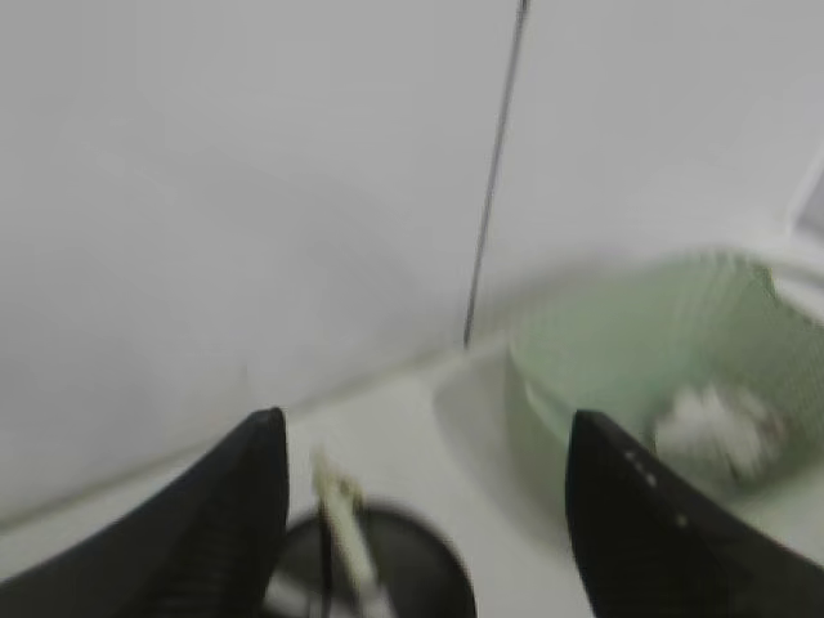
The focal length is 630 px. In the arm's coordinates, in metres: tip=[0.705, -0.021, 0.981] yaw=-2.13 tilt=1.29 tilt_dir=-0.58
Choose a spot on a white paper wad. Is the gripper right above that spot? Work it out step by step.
White paper wad: at (715, 424)
Where the gripper would land: below the picture
Error right in the picture ≈ 0.192 m
Error up in the picture ≈ 0.181 m
Picture right, in the arm's axes = (cos(yaw), sin(yaw)) = (cos(-2.13), sin(-2.13)) = (-0.531, -0.848)
Picture up, in the arm's axes = (-sin(yaw), cos(yaw)) = (0.848, -0.531)
Move = error right × picture right + error up × picture up = 0.192 × (-0.531, -0.848) + 0.181 × (0.848, -0.531) = (0.052, -0.259) m
New position = tip + move = (0.705, -0.021) + (0.052, -0.259) = (0.757, -0.280) m
Distance to move = √(0.052² + (-0.259)²) = 0.264 m
Lined up (within 0.02 m)? 0.264 ≥ 0.02, so no
